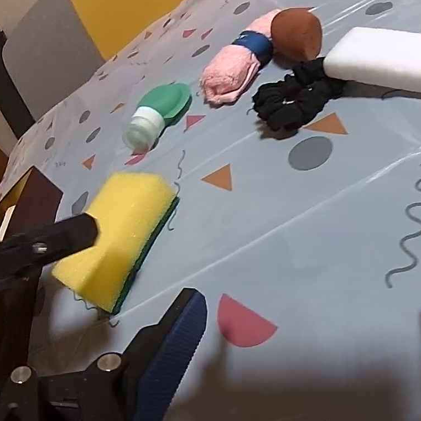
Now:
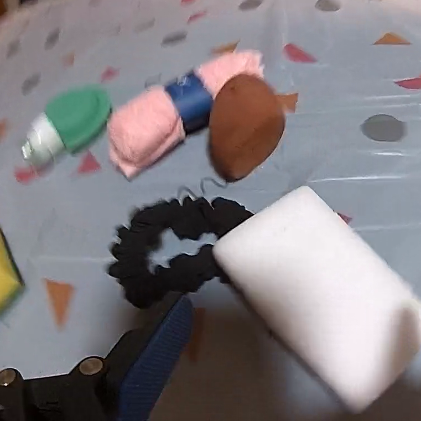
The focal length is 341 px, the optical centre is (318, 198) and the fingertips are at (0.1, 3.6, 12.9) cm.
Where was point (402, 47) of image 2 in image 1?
out of view
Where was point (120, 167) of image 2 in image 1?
[223, 100]
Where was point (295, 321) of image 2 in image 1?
[392, 68]
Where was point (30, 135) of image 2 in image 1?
[133, 121]
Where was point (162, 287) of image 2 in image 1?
[303, 115]
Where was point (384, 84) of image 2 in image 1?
out of view
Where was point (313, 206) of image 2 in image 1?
[365, 29]
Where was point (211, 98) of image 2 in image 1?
[266, 36]
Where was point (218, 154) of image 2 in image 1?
[292, 48]
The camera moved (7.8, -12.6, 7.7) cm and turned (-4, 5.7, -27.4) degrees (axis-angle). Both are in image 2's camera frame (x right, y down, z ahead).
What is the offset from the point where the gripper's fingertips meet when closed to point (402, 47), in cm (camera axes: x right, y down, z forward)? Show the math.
Match in image 1: out of view, so can't triangulate
Depth by eye ≈ 29.7 cm
Right of the camera ≈ 8.1 cm
Down from the camera ≈ -14.5 cm
From the fingertips = (right, down, depth) - fingertips = (8.1, -14.5, 29.7) - (0.1, 3.6, 12.9) = (8.0, -18.1, 16.8) cm
Would the fingertips close on that exact spot? no
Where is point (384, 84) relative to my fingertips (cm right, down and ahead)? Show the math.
Match in image 1: out of view, so can't triangulate
Depth by eye ≈ 26.4 cm
Right of the camera ≈ 5.4 cm
Down from the camera ≈ -9.3 cm
From the fingertips = (right, down, depth) - fingertips = (5.4, -9.3, 26.4) - (0.1, 3.6, 12.9) = (5.3, -12.9, 13.5) cm
Would the fingertips close on that exact spot? no
